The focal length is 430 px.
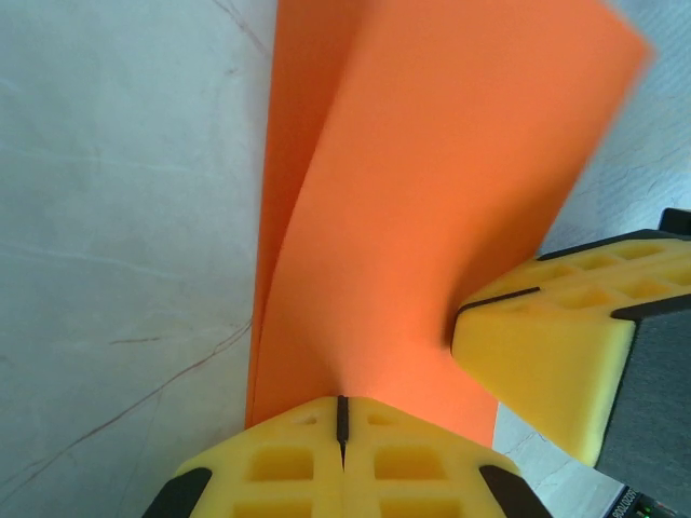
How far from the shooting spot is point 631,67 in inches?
5.81

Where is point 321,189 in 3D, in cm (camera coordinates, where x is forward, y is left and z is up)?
(7.6, 0.3, 1.3)

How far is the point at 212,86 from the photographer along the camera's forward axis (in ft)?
0.20

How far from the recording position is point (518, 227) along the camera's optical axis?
0.408ft

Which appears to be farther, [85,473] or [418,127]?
[418,127]

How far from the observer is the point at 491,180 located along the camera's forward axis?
109 millimetres

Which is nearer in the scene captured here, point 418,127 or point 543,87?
point 418,127

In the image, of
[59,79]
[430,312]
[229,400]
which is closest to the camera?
[59,79]

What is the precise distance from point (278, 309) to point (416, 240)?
0.04m

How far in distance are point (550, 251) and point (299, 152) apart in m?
0.11

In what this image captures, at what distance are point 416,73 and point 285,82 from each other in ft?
0.10

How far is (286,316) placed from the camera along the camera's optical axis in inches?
3.08

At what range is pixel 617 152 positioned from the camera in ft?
0.52

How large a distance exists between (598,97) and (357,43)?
0.10 meters

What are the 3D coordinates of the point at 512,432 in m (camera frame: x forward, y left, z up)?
(0.161, -0.066, -0.066)

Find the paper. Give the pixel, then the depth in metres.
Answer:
[432, 194], 0.096 metres

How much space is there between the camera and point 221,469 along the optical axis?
0.202 ft

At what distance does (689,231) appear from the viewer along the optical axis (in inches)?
5.33
